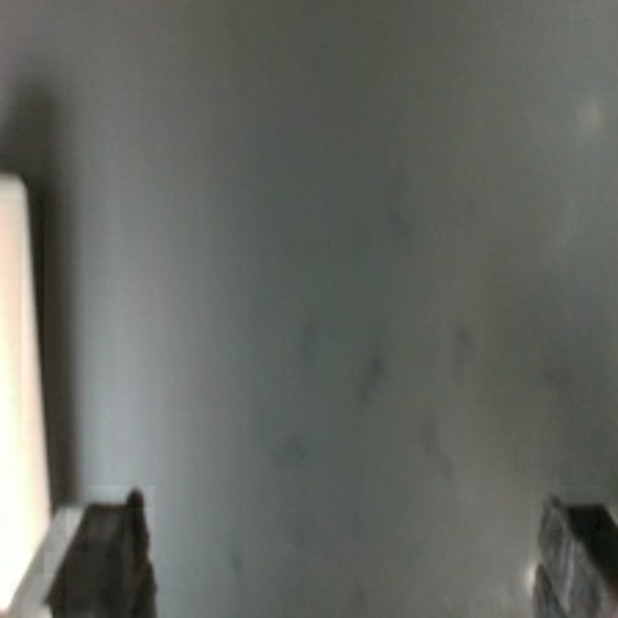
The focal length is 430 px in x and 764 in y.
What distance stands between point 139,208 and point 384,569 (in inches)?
5.75

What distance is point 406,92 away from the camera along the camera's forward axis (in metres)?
0.172

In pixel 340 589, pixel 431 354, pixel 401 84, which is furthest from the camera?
pixel 340 589

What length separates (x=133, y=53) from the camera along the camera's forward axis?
0.169 meters

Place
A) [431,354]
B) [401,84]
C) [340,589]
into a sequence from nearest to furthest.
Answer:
1. [401,84]
2. [431,354]
3. [340,589]

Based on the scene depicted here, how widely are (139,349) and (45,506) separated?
6.6 centimetres

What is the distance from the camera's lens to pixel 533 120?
0.175m

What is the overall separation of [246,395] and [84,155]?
0.284 ft

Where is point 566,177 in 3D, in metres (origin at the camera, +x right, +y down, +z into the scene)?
(0.104, -0.029, 0.179)

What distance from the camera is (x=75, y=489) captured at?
20.3cm

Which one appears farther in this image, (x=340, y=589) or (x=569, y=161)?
(x=340, y=589)

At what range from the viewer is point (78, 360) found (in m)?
0.192

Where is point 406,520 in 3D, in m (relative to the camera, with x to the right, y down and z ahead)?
(0.044, 0.058, 0.207)

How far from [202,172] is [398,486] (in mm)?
119

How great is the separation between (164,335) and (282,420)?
0.185ft

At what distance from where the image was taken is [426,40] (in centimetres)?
16.9

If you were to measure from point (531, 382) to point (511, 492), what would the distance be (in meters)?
0.032

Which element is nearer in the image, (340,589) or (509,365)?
(509,365)

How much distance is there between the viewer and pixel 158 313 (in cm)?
18.8

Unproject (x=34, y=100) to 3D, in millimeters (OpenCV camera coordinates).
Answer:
(-110, -45, 172)

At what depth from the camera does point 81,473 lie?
202mm

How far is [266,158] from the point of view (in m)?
0.176

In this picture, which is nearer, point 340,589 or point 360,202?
point 360,202
